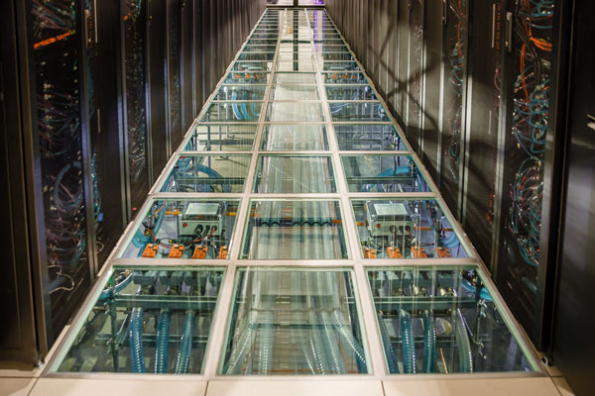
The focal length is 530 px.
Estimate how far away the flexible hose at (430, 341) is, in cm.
319.7
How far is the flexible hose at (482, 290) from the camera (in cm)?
354.6
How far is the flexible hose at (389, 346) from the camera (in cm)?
299.4
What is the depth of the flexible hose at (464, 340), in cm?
319.4
